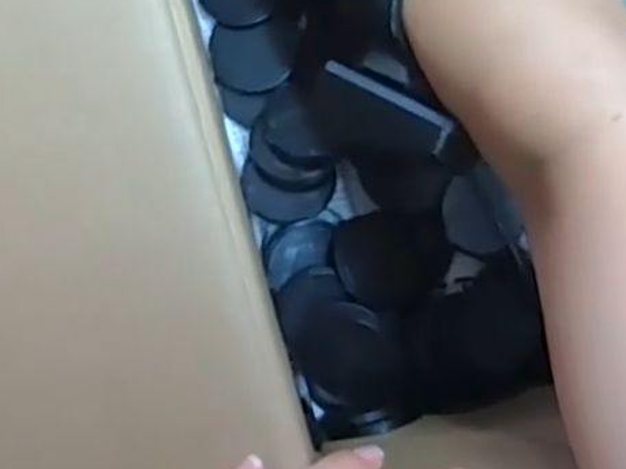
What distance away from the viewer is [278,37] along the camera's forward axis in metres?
0.485

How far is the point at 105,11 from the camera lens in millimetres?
288

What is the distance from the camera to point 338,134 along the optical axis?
0.484m

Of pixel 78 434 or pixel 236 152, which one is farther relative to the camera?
pixel 236 152

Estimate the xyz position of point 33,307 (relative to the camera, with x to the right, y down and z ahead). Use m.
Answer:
(-0.096, 0.025, 0.297)

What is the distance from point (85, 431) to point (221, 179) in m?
0.098

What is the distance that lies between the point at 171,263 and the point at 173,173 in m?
0.030

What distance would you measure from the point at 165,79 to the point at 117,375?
10.1 cm

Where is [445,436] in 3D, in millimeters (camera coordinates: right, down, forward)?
(59, 91, 396)

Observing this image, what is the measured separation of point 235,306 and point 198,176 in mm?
44

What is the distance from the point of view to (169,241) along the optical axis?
0.290 m

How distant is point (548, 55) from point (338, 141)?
215mm

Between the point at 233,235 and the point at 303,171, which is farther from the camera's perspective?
the point at 303,171

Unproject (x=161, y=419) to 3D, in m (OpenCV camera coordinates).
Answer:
(-0.051, 0.062, 0.291)

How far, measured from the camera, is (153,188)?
29.0 cm

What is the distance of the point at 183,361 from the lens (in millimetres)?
289

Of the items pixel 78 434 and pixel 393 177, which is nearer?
pixel 78 434

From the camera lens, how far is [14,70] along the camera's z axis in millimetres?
291

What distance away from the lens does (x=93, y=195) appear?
0.960 ft

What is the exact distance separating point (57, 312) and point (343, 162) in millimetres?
225

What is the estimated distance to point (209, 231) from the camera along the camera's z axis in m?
0.287
